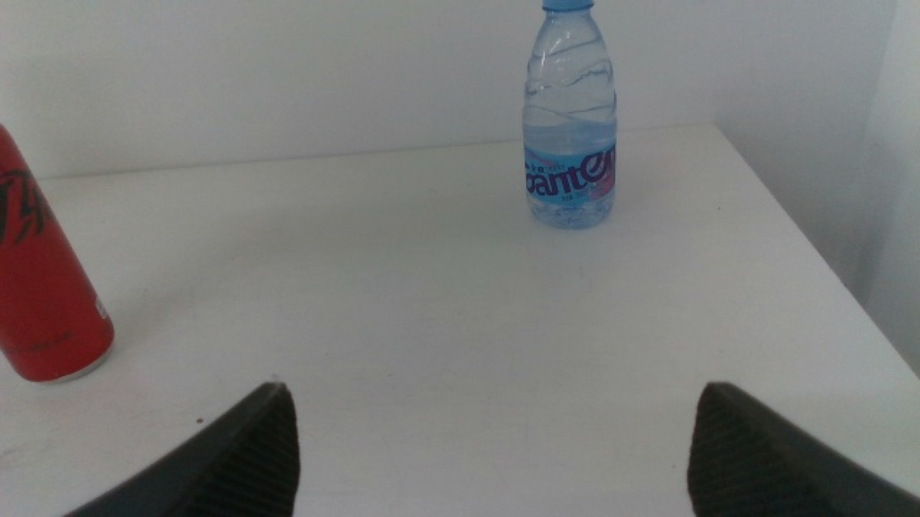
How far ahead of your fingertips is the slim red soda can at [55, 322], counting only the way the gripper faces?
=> The slim red soda can at [55, 322] is 22.5 centimetres ahead.
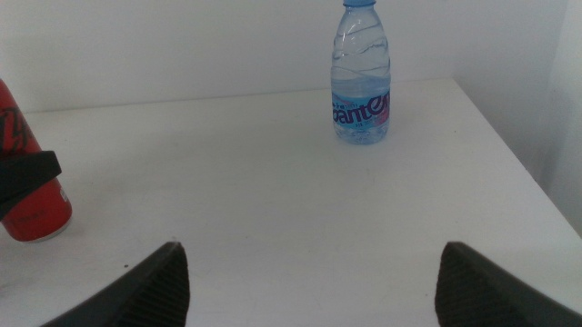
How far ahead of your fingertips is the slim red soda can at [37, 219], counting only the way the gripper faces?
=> The slim red soda can at [37, 219] is 22.2 centimetres ahead.
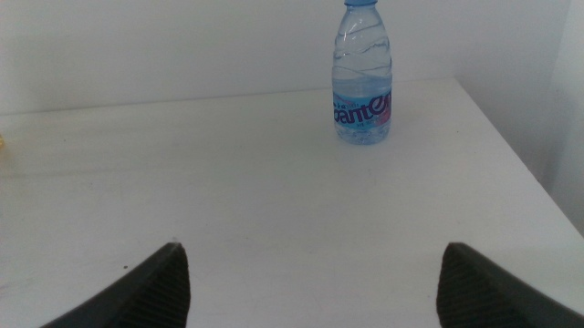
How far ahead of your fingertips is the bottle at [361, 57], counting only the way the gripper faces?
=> The bottle at [361, 57] is 33.2 centimetres ahead.
